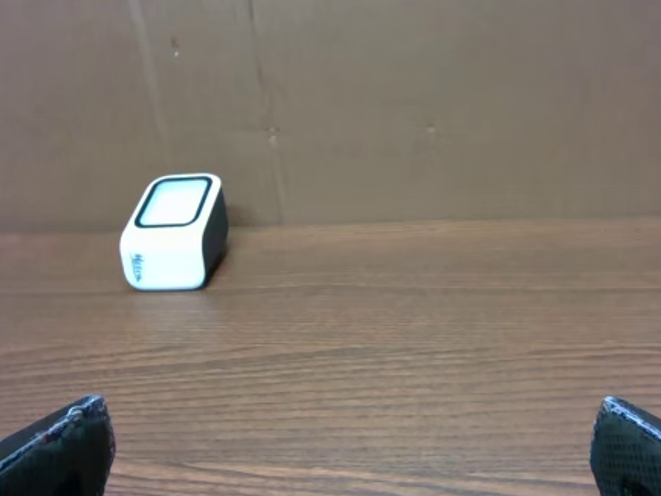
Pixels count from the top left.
Now determine: the point at (421, 342) or the point at (629, 6), which is farther from the camera? Answer in a sentence. Answer: Of the point at (421, 342) and the point at (629, 6), the more remote from the camera is the point at (629, 6).
i need the depth for the brown cardboard wall at pixel (478, 92)
Give it in cm. Answer in a sentence. Answer: The brown cardboard wall at pixel (478, 92) appears at a camera distance of 56.2 cm.
Depth reading at the point at (531, 332)? Give it in cm. Answer in a sentence. Answer: The camera sees the point at (531, 332) at a depth of 40.7 cm.
Which is the more faraway one, the point at (188, 297) or the point at (629, 443)? Answer in a sentence. Answer: Of the point at (188, 297) and the point at (629, 443), the one farther from the camera is the point at (188, 297).
how far between the brown cardboard wall at pixel (478, 92) and the point at (629, 443)
Give it in cm. Answer in a sentence. Answer: The real-world distance between the brown cardboard wall at pixel (478, 92) and the point at (629, 443) is approximately 53.9 cm.
What's the distance to the point at (389, 294) from the camera position? Give it in cm. Answer in a sentence. Answer: The point at (389, 294) lies at roughly 48.4 cm from the camera.
